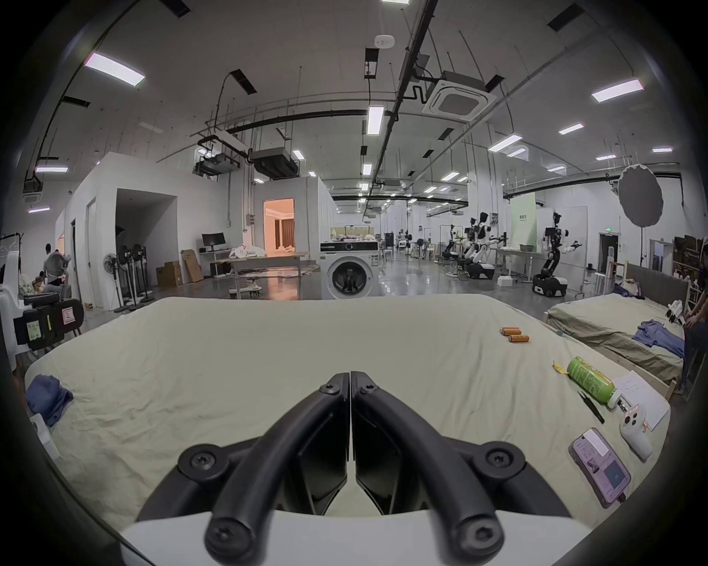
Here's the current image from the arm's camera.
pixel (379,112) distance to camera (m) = 3.19
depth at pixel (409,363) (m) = 0.48
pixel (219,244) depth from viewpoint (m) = 5.34
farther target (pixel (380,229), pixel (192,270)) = pixel (380,229)
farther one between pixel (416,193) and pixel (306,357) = pixel (416,193)
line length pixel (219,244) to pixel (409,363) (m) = 6.53
